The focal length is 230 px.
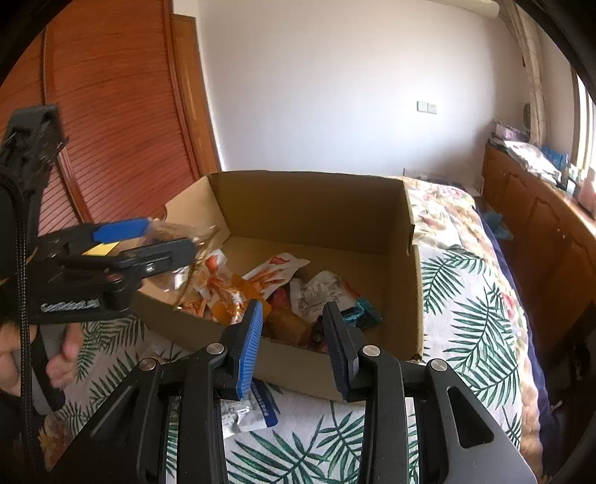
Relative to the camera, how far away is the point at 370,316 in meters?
0.24

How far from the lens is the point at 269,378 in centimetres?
17.7

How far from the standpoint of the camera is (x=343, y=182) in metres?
0.28

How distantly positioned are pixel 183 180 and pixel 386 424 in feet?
4.22

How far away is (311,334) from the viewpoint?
0.23m

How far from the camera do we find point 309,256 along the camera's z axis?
0.34 m

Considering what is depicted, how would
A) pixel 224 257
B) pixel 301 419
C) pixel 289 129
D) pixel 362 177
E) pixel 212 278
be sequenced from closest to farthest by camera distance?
pixel 301 419
pixel 362 177
pixel 212 278
pixel 224 257
pixel 289 129

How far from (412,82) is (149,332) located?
2039 mm

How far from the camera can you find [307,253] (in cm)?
35.3

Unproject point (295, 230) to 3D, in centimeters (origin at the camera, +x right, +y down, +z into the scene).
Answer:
(0.5, -2.6, 35.7)

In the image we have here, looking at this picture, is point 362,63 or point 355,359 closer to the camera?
point 355,359

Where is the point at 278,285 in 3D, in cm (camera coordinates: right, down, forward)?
(-1.7, 4.7, 27.8)

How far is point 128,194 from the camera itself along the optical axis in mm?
782

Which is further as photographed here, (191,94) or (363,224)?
(191,94)

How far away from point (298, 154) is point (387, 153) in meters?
0.79

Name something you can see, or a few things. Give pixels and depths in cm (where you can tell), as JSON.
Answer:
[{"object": "bed", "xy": [465, 283], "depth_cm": 26.0}, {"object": "louvred wooden wardrobe door", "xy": [111, 122]}]

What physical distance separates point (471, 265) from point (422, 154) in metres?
1.74

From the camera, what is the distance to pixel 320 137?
1.80 m
